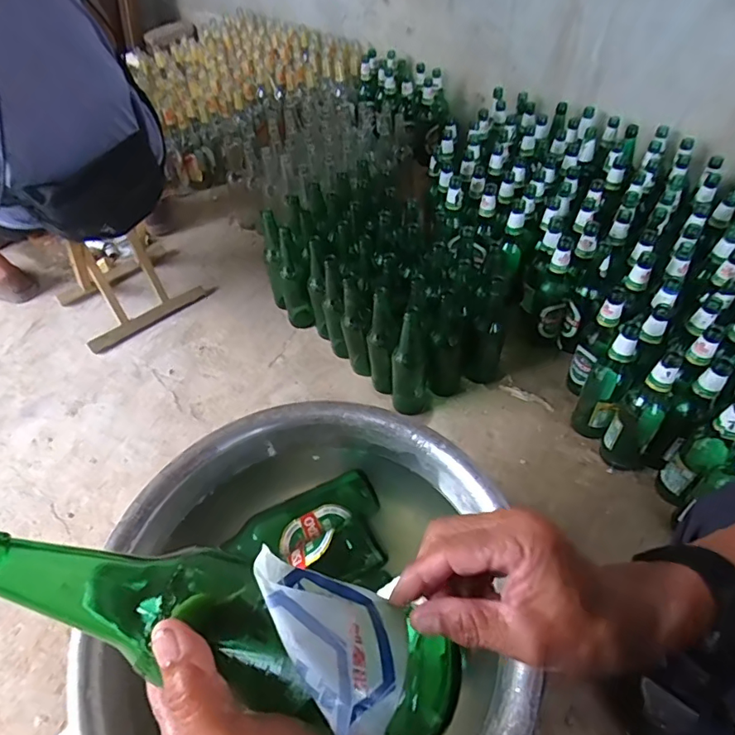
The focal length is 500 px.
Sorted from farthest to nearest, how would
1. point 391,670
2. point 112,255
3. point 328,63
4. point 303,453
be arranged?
point 328,63 → point 112,255 → point 303,453 → point 391,670

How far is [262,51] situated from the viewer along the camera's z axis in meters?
1.92

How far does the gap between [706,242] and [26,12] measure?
1.33 metres

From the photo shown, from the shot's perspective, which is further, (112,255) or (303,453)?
(112,255)

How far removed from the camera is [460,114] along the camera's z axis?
1.75m

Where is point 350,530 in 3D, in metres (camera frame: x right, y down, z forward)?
(-0.020, 0.192, 0.592)

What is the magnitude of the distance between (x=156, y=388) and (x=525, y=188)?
95.5 cm

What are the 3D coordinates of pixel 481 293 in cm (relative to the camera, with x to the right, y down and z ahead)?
(23.6, -15.3, 103.9)

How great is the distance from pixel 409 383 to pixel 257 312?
48.8 cm

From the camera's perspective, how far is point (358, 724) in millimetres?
251

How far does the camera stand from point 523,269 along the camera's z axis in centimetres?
123.2

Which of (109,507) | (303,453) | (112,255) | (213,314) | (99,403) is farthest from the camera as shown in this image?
(112,255)

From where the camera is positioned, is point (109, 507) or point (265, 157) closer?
point (109, 507)

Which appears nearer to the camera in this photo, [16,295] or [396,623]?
[396,623]

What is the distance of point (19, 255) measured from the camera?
1474mm

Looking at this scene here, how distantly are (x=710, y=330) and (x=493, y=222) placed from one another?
53.1cm

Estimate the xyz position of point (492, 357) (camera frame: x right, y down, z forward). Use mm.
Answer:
(272, -21, 1096)

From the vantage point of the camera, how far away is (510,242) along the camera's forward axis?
3.712 feet

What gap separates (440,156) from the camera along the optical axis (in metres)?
1.29

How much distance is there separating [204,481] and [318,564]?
0.18m

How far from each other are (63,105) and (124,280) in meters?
0.55

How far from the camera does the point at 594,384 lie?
3.189ft

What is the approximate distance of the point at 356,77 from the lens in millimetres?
1811
